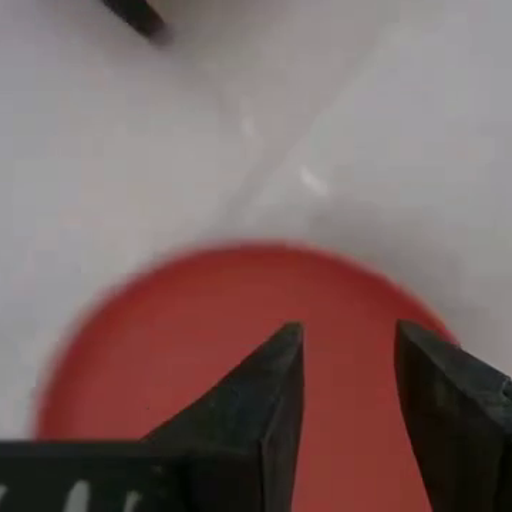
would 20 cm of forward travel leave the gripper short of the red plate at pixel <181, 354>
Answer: No
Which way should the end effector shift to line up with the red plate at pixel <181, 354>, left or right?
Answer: Left
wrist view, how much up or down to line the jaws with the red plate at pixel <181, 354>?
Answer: Down 6.5 cm
